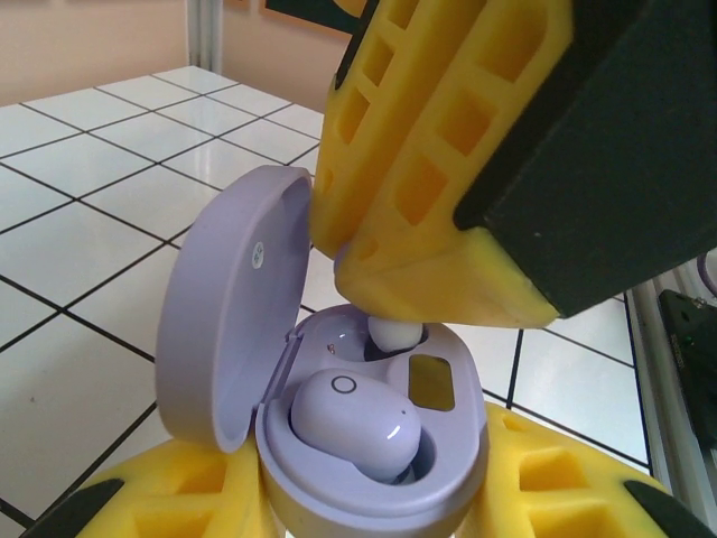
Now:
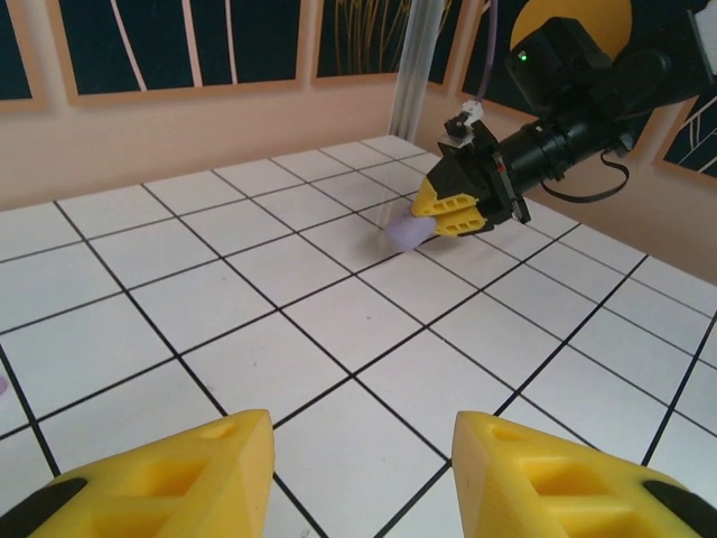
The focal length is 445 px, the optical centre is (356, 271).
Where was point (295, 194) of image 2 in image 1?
[69, 148]
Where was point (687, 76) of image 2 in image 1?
moved
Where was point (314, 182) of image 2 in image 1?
[94, 130]
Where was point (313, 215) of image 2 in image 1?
[99, 174]
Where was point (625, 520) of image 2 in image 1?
on the gripper
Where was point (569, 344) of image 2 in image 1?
hidden
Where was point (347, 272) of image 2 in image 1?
[157, 242]
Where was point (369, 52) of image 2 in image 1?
out of view
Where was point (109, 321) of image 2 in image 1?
out of view
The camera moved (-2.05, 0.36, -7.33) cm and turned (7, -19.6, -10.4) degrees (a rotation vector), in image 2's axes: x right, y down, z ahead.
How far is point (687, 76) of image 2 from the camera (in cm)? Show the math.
Match in image 1: it moved, so can't triangulate
Estimated depth ≈ 32.7 cm
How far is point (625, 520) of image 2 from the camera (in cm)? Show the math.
Match in image 1: it moves with the camera, so can't triangulate
Estimated depth ≈ 5.7 cm
